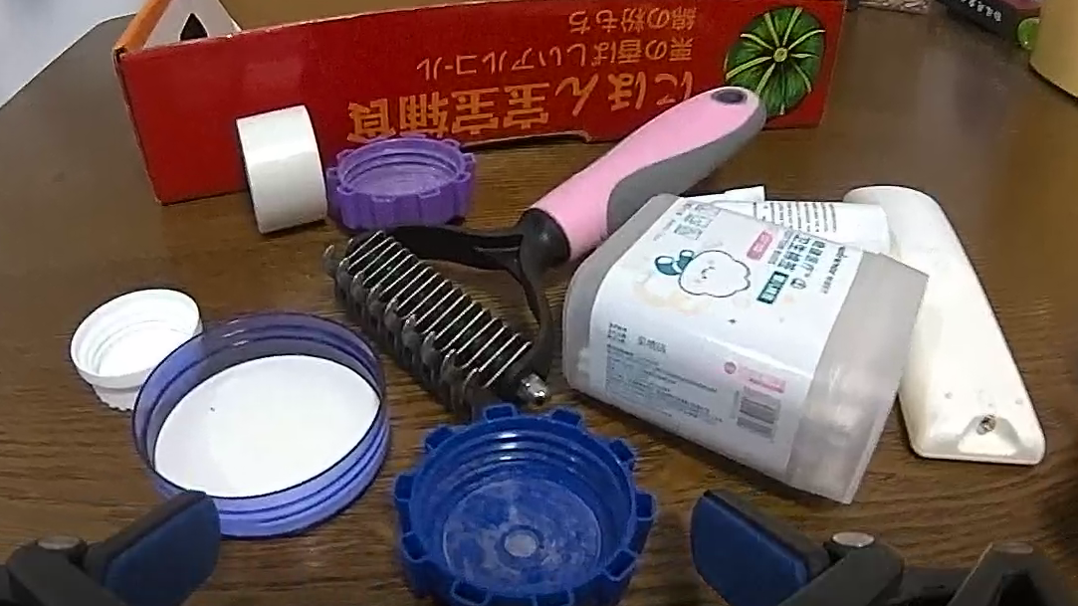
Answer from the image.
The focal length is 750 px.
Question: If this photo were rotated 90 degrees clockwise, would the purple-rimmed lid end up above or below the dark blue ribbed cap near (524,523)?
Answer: Above.

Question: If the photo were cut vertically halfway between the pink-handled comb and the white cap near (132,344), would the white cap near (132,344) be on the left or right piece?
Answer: Left.

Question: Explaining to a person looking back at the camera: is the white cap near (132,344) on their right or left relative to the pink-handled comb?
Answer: Right.

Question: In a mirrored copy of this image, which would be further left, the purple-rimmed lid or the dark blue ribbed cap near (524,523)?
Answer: The dark blue ribbed cap.

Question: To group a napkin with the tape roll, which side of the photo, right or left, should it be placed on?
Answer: Left.

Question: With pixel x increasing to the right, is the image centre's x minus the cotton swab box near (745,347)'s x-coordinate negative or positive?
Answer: Negative.

